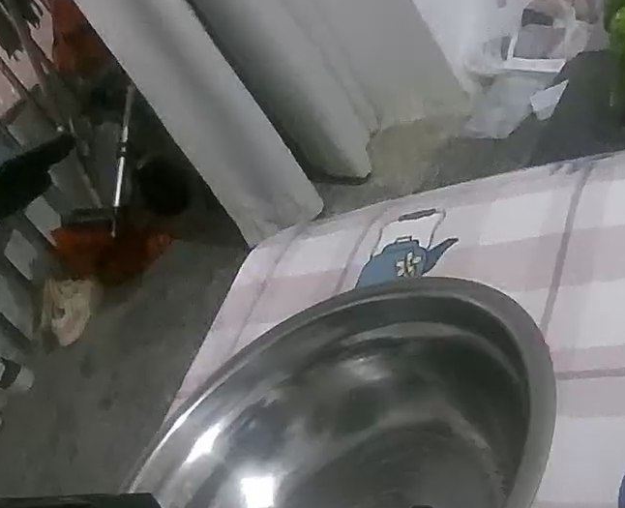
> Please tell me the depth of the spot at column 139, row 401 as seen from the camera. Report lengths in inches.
around 62.6 inches
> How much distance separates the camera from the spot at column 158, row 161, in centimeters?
around 215.6 centimeters
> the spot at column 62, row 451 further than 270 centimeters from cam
no
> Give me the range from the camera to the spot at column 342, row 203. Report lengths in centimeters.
around 166.2 centimeters
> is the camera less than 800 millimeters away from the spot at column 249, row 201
no
